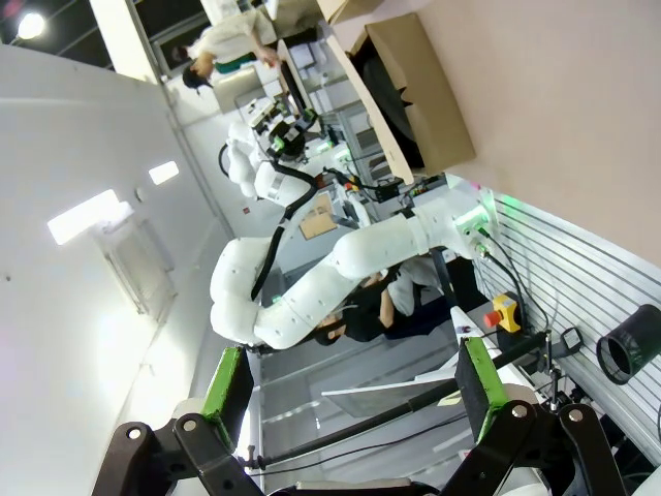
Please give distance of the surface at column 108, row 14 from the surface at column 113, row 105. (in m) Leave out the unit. 2.52
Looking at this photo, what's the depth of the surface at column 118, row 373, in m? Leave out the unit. 2.02
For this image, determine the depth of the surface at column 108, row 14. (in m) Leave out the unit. 4.26
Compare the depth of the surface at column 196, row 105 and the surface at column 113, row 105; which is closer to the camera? surface at column 113, row 105
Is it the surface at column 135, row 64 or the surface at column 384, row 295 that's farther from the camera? surface at column 135, row 64
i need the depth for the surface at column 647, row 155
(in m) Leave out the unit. 0.21
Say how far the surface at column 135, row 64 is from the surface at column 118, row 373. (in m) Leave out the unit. 4.95
